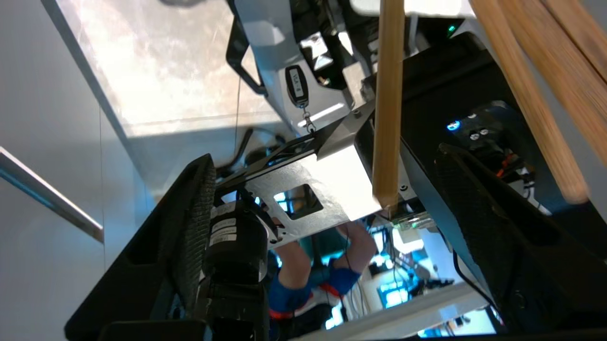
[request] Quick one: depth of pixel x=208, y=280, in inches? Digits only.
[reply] 14.8
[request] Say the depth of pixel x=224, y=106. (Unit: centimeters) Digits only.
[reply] 106.0
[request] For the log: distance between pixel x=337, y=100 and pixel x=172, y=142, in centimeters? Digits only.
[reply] 71.1
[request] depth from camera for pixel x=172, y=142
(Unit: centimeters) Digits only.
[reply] 116.4
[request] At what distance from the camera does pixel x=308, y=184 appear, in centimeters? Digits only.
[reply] 44.1
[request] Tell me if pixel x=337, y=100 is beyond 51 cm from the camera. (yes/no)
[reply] yes
